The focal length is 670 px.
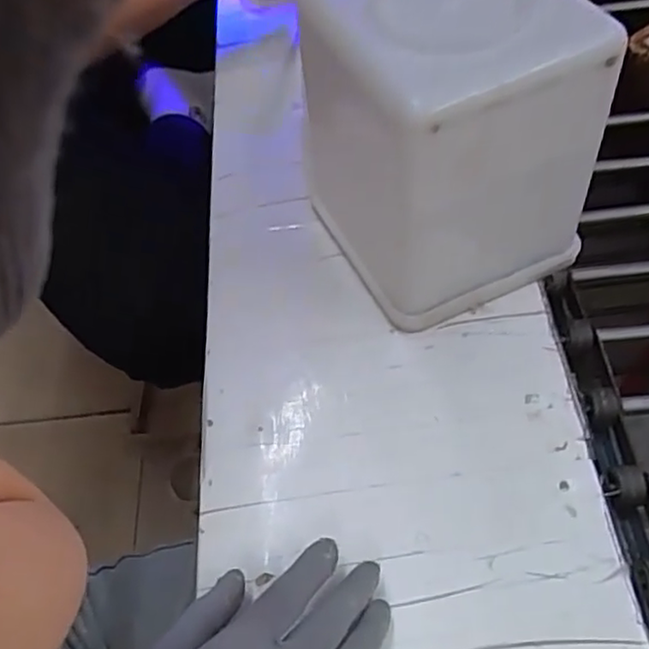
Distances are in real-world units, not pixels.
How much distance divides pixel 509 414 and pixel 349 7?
25.3cm

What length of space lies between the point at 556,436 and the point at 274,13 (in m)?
0.521

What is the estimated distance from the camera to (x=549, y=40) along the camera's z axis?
1.175ft

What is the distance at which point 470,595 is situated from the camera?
0.342m

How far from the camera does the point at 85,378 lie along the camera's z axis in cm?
133.8

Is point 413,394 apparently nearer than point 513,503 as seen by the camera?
No

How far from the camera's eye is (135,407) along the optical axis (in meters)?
1.364

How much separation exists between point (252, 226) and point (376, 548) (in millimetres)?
277

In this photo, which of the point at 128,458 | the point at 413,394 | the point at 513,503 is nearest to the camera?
the point at 513,503

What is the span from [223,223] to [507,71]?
0.258 m

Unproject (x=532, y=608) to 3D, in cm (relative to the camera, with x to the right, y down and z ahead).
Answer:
(10.8, 14.8, 33.4)

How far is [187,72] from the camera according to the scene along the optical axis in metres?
0.884

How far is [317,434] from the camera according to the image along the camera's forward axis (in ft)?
1.334

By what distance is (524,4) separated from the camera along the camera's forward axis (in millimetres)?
383

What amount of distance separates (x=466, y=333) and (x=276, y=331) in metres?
0.128

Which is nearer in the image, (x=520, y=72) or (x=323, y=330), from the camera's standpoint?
(x=520, y=72)

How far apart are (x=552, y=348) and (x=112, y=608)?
13.50 inches

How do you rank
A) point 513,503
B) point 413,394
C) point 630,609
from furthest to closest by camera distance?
point 413,394 → point 513,503 → point 630,609

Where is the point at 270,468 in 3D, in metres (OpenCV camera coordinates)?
(-0.033, 0.088, 0.396)

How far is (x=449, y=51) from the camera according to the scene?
36.1cm

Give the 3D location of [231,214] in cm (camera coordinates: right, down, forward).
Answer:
(-7.4, -8.5, 54.5)

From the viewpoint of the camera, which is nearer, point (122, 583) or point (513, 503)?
point (513, 503)

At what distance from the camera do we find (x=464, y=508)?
14.67 inches
